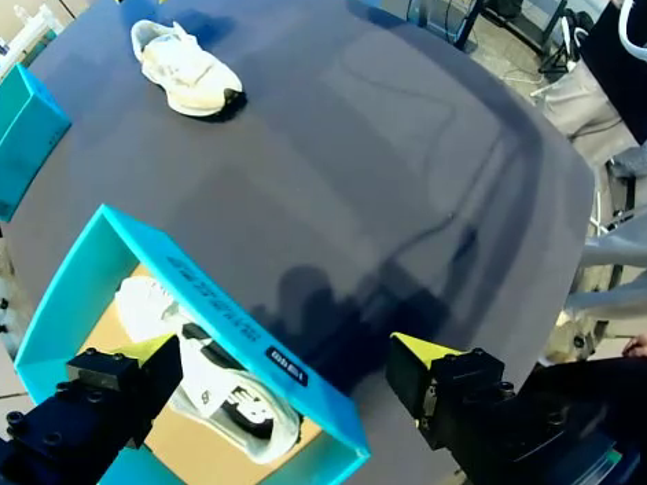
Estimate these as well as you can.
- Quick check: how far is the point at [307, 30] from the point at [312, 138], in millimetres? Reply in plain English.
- As the crow flies, the point at [307, 30] to the point at [312, 138] is 269 mm.
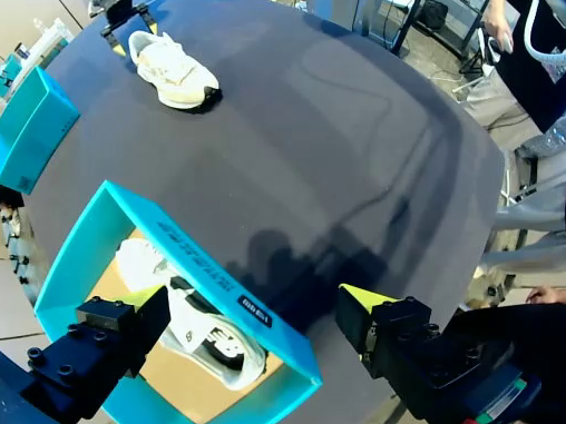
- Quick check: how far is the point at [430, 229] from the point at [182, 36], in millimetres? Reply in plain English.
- As the crow flies, the point at [430, 229] to the point at [182, 36] is 769 mm.
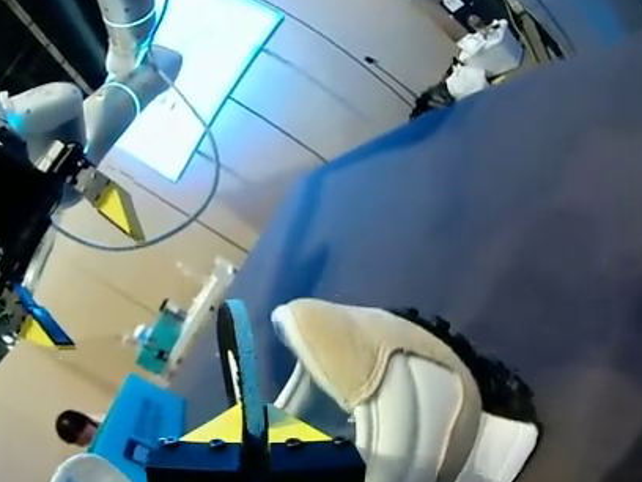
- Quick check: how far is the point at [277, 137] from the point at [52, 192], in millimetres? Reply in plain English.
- As the crow flies, the point at [277, 137] to the point at [52, 192] is 2023 mm.
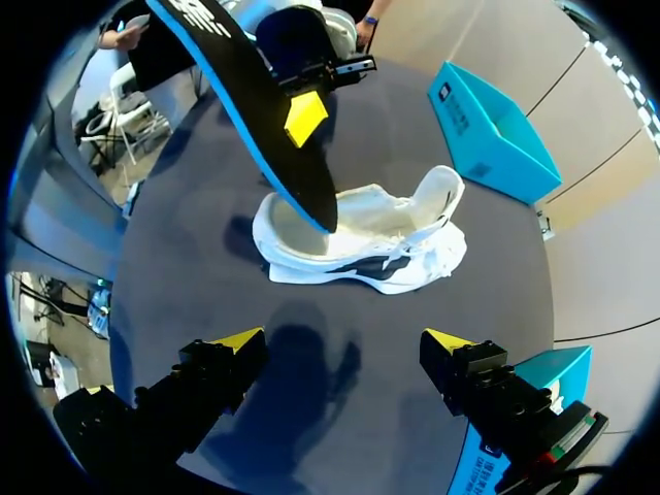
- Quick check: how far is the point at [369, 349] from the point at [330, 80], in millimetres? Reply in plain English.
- As the crow flies, the point at [369, 349] to the point at [330, 80] is 315 mm.
